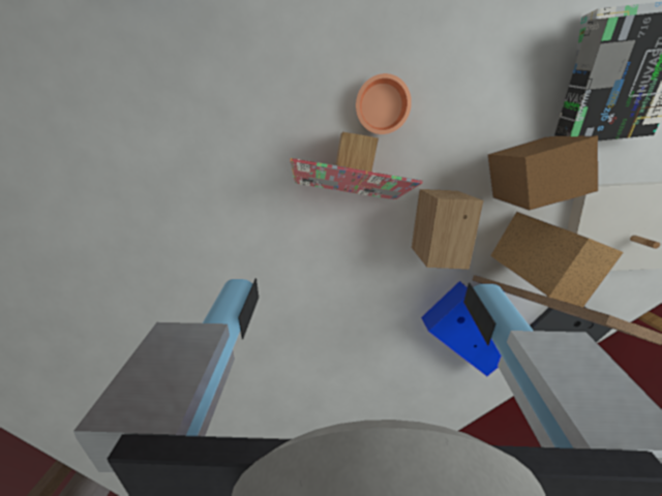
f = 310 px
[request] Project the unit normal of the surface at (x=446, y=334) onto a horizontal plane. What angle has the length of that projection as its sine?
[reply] 0 degrees
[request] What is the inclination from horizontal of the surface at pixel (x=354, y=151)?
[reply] 0 degrees
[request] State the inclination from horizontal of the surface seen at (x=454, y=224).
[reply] 0 degrees
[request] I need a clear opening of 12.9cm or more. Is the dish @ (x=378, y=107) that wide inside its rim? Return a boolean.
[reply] False
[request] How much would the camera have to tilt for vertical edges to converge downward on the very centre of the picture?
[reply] 19 degrees
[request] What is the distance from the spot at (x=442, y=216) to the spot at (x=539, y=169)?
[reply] 11.4cm
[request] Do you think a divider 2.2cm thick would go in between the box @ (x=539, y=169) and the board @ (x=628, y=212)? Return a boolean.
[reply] True
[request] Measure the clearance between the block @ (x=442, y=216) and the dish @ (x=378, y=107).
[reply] 8.7cm
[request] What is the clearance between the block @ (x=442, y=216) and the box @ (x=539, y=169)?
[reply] 4.6cm
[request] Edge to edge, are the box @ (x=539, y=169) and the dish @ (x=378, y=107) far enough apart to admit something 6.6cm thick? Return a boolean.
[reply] True
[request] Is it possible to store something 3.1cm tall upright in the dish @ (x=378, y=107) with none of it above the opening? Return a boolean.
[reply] False
